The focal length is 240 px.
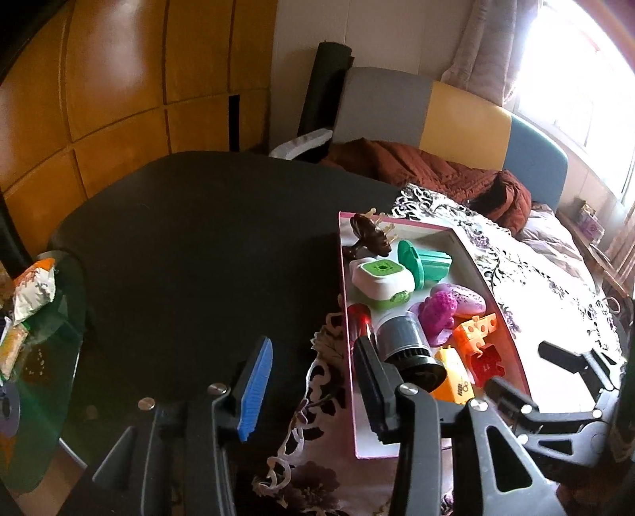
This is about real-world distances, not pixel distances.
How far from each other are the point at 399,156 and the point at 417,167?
0.234 ft

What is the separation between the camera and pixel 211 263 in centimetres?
27.4

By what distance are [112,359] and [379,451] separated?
25.5 cm

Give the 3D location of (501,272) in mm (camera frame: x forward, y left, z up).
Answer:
(314, -311, 8)

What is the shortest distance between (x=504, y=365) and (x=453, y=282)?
13.1cm

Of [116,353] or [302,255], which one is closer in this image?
[116,353]

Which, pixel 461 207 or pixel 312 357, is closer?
pixel 312 357

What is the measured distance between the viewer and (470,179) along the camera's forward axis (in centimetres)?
64.0

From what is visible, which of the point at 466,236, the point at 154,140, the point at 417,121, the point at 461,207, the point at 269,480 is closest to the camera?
the point at 269,480

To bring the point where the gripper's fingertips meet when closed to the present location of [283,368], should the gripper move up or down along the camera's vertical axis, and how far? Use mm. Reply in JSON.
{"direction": "down", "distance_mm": 41}

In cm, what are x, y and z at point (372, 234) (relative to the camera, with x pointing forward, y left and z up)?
(26.4, -6.7, 4.8)

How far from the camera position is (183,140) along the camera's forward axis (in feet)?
2.460

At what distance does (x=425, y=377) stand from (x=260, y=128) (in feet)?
4.609

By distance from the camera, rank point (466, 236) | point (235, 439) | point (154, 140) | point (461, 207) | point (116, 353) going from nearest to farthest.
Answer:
point (235, 439)
point (116, 353)
point (466, 236)
point (461, 207)
point (154, 140)

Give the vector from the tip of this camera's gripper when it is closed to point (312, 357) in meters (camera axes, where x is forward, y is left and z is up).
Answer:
(0.071, -0.001, -0.034)

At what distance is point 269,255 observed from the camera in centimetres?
29.1

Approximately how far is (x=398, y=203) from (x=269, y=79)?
120.5cm

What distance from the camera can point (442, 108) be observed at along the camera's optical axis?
69.1 cm

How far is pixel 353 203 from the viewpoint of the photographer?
1.326 ft

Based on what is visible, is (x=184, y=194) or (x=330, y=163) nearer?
(x=184, y=194)

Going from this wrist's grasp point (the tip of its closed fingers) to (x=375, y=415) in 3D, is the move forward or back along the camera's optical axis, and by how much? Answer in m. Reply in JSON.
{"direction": "back", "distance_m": 0.059}

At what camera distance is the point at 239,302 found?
9.36 inches

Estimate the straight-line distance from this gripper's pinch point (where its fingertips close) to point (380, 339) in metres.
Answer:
0.087

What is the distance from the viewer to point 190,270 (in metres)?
0.263

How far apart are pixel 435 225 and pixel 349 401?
28.7cm

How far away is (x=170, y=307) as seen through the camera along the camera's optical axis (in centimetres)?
22.3

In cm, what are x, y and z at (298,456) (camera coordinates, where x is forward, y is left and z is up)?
(14.2, 1.0, -12.9)
